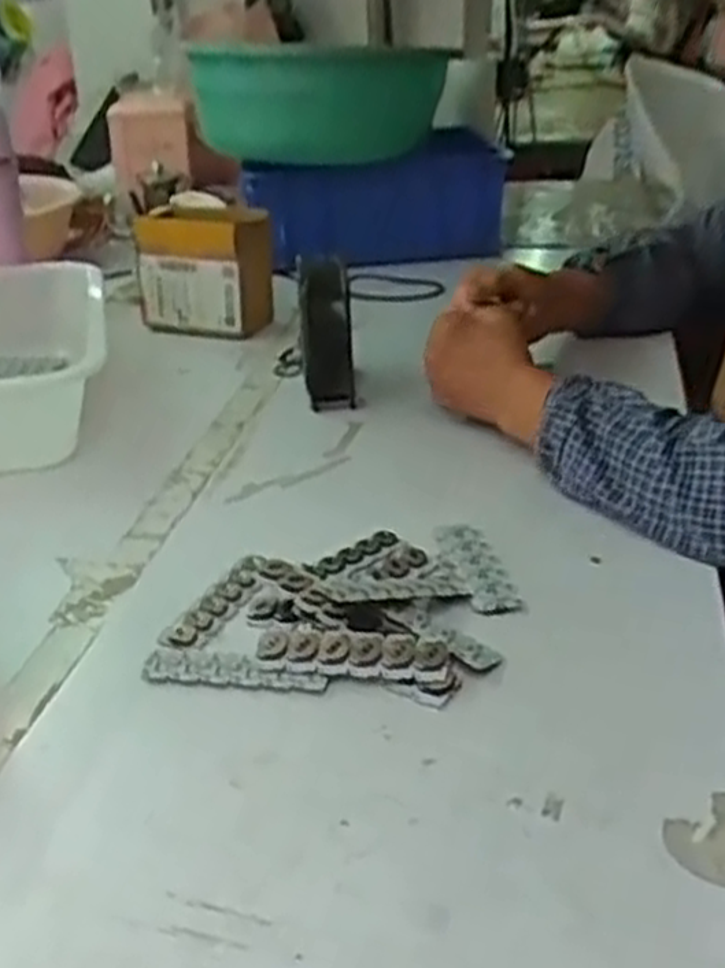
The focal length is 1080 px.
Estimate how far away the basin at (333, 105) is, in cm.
133.4
